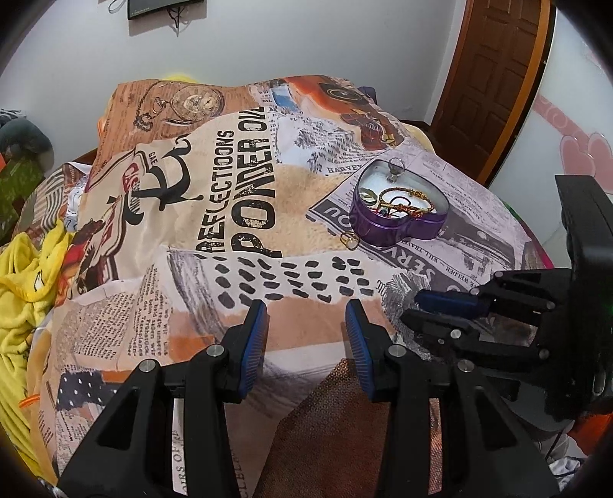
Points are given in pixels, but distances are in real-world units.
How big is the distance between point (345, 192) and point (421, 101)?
2.12 m

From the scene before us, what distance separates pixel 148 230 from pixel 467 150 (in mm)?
2146

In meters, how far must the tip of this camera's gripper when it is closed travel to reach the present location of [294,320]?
0.01

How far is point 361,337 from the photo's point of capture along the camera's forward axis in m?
0.09

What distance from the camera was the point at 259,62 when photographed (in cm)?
100.3

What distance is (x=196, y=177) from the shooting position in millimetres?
225

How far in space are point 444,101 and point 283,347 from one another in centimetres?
228.2

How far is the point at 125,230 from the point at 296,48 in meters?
1.41

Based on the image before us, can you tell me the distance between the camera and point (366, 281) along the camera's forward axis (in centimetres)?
17.9

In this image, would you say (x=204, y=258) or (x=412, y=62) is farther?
(x=412, y=62)

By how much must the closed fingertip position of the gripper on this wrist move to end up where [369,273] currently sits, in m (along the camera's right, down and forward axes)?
(0.050, -0.013, 0.054)

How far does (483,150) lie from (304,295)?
2.01 metres

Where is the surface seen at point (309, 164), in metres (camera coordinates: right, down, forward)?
(0.003, -0.093, 0.254)

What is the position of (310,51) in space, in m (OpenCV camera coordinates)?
(0.020, -1.162, 1.041)

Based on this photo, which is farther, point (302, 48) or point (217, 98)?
point (302, 48)

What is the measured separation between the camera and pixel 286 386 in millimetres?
99

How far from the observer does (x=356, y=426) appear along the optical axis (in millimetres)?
92

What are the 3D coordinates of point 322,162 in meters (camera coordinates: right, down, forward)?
(0.019, -0.102, 0.273)

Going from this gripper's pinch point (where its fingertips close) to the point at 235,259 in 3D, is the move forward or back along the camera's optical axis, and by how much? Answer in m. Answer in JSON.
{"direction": "forward", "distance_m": 0.028}

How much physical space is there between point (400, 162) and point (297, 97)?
41.7 cm

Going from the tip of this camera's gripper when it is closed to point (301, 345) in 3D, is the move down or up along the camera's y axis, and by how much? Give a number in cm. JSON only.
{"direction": "down", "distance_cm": 1.8}

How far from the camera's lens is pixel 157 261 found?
5.30 inches

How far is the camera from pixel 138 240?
16.4cm

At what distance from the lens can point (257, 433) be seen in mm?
85

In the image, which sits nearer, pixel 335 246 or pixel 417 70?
pixel 335 246

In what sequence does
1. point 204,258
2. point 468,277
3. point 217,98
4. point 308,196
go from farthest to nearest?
1. point 217,98
2. point 308,196
3. point 468,277
4. point 204,258

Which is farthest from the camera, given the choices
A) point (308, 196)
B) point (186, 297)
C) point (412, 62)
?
point (412, 62)
